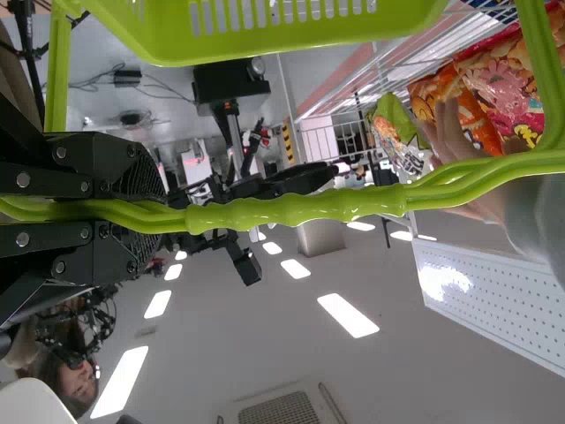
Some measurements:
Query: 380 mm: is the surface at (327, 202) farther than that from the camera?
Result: no
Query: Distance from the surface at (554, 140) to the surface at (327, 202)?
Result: approx. 103 mm
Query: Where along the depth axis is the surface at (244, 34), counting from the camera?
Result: approx. 315 mm
